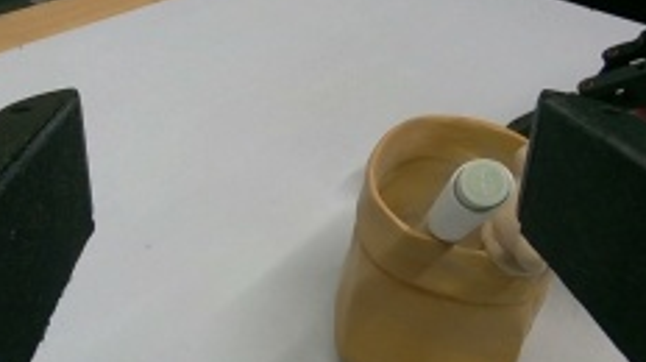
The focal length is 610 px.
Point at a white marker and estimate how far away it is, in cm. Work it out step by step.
Location: (480, 187)
Opposite edges: (449, 180), (486, 218)
Apparent size = √((486 − 449)² + (218 − 180)²) = 53 px
True size ≈ 1.1 cm
Depth = focal length × true size ÷ apparent size = 610 × 1.1 ÷ 53 = 12.7 cm
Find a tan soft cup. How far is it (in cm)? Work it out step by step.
Location: (435, 310)
Opposite edges: (351, 243), (547, 288)
Apparent size = √((547 − 351)² + (288 − 243)²) = 201 px
True size ≈ 6.2 cm
Depth = focal length × true size ÷ apparent size = 610 × 6.2 ÷ 201 = 18.8 cm
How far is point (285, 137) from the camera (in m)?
0.350
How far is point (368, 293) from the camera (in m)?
0.201
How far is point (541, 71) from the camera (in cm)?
42.7
